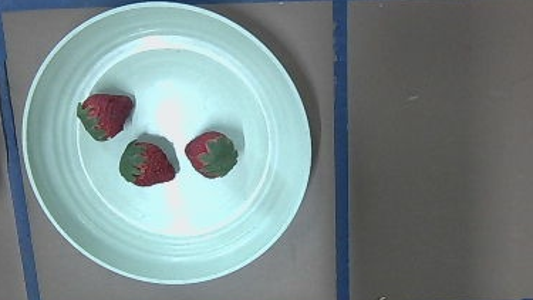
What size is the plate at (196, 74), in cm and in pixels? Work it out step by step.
True span ≈ 19.8 cm
Opposite edges: (23, 143), (310, 143)
Span in pixels = 310 − 23 = 287 px
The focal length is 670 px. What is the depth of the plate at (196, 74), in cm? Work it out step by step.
Distance from the camera = focal length × true span / span in pixels = 670 × 19.8 / 287 = 46.2 cm
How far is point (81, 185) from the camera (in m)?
0.478
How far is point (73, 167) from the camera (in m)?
0.474
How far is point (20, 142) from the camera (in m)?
0.481
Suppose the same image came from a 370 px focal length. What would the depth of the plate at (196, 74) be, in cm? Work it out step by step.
Distance from the camera = focal length × true span / span in pixels = 370 × 19.8 / 287 = 25.5 cm
